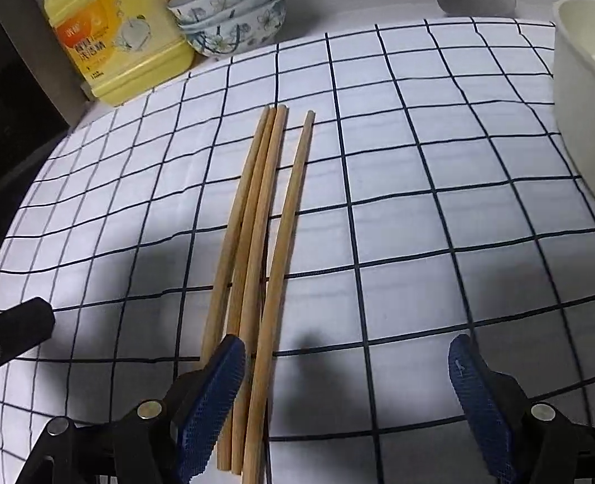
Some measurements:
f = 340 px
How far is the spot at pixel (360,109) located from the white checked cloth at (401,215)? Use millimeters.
99
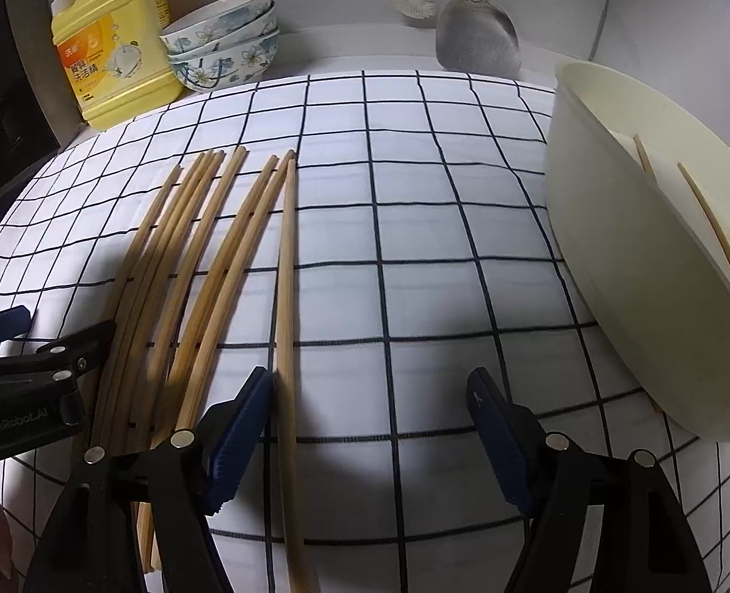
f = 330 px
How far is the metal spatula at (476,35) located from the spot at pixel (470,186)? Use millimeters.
205
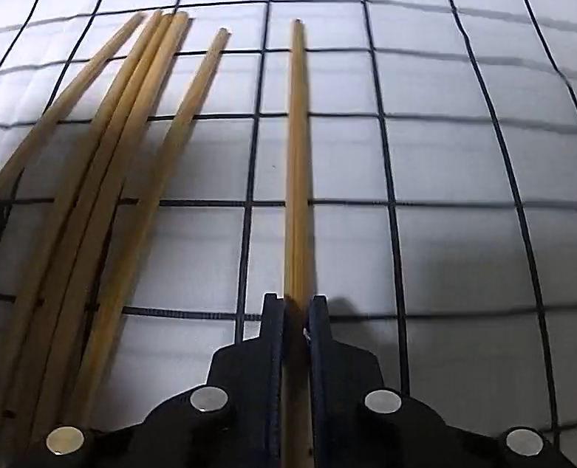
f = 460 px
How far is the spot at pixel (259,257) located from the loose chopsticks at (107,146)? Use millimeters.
74
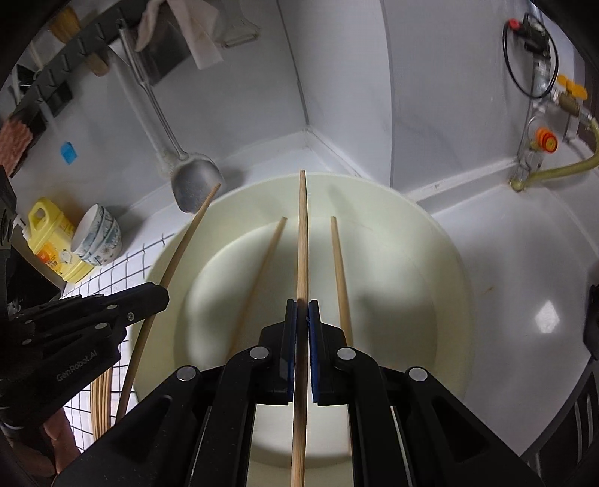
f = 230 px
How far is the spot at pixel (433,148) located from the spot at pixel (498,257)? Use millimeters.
156
